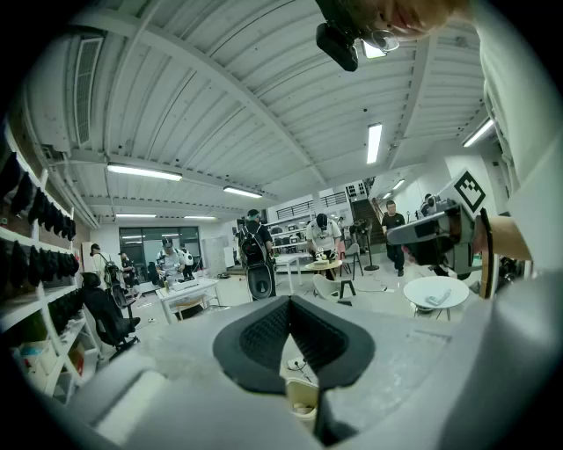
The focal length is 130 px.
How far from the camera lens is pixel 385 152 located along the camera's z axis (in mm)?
2436

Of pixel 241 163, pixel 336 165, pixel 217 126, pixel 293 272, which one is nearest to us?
pixel 217 126

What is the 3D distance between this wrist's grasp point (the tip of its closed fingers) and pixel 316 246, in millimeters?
2265

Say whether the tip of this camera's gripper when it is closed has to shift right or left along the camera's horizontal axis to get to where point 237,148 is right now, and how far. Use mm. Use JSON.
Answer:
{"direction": "left", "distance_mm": 786}

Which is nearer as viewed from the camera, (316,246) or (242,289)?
(316,246)

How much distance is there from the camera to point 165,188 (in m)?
2.518

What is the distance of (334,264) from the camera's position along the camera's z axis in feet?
5.876

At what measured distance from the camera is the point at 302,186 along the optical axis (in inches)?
165.19

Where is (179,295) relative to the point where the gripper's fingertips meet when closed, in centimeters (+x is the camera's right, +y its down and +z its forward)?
(-120.7, 72.9, 108.7)

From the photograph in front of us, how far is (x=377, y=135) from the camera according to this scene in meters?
1.416

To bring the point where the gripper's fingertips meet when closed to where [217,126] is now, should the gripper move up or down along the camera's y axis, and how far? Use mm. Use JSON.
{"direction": "up", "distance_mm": 1440}

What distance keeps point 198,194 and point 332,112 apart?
3.687 meters

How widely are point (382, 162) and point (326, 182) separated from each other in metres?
1.678

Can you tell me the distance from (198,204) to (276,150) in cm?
332.2

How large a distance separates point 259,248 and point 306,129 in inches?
76.27

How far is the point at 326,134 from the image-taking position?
1.928m

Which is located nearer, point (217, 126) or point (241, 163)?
point (217, 126)

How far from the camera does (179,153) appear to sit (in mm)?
1691

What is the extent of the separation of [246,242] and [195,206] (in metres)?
3.518

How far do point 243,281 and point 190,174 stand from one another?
3501 millimetres

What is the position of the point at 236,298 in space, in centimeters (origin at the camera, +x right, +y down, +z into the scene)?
(-110.9, 166.1, 281.3)

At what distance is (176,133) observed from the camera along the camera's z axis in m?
1.295

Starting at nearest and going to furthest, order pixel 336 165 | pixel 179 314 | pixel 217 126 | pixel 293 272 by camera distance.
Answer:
pixel 179 314 → pixel 217 126 → pixel 336 165 → pixel 293 272

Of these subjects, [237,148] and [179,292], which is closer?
[179,292]

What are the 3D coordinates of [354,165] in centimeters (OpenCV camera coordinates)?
(188.2, -164.3, 307.4)

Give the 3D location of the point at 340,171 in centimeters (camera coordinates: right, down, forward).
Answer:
(160.6, -157.4, 339.6)

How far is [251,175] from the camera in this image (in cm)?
300.0
